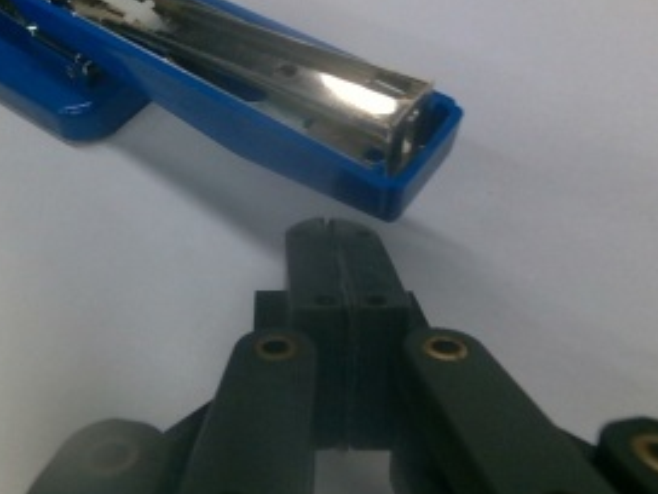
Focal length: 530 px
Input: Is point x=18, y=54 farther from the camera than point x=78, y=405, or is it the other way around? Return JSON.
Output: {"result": "point x=18, y=54"}
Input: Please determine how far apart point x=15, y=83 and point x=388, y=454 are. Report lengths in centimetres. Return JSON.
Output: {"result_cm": 13.0}
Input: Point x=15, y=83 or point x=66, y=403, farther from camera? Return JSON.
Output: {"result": "point x=15, y=83"}
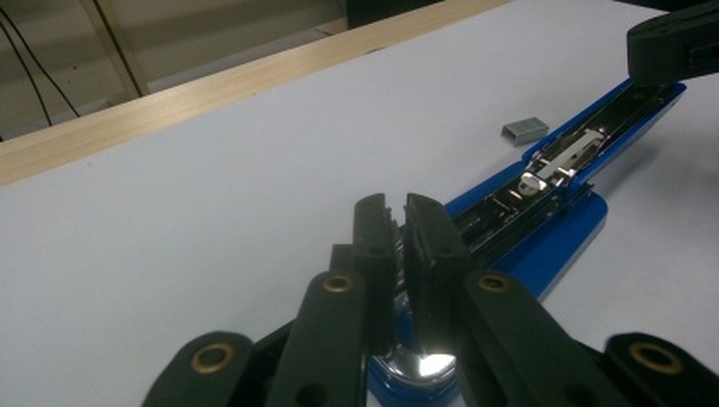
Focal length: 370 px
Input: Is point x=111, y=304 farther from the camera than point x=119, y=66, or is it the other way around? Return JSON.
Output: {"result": "point x=119, y=66"}
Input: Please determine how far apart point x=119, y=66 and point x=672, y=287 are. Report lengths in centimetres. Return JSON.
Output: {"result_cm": 139.8}
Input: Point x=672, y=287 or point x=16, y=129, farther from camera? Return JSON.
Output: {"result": "point x=16, y=129"}
